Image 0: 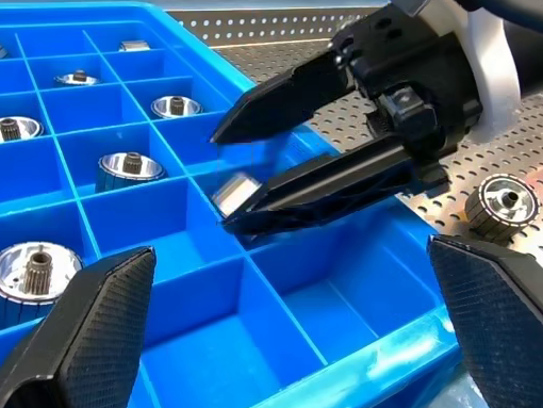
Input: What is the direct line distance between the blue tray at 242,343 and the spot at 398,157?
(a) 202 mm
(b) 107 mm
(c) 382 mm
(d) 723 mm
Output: b
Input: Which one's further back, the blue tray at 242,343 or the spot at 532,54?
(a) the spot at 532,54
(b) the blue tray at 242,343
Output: b
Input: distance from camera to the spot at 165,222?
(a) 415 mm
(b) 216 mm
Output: b
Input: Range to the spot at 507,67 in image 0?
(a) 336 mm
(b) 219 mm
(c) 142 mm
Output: c
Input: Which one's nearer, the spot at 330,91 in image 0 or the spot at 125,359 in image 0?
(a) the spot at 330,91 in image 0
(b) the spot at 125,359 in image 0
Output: b
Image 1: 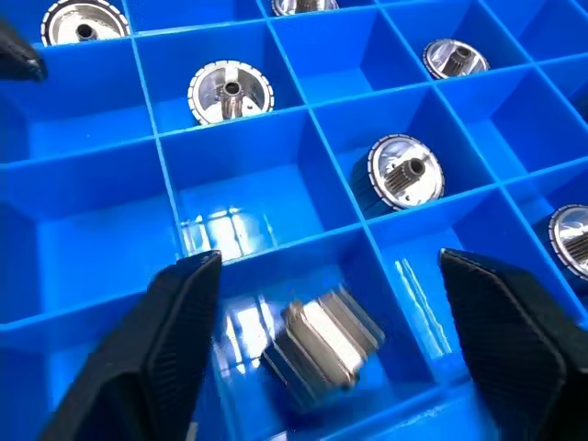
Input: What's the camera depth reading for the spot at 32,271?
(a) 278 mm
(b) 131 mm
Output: b
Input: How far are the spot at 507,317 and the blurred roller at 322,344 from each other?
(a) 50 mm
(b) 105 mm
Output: a
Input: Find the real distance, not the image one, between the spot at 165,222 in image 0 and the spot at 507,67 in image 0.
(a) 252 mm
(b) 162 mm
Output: b
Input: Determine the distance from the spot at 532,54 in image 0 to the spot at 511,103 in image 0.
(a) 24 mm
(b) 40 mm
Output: a
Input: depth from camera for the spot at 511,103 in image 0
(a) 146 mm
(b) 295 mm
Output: a
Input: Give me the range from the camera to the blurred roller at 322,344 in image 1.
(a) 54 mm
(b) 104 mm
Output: b
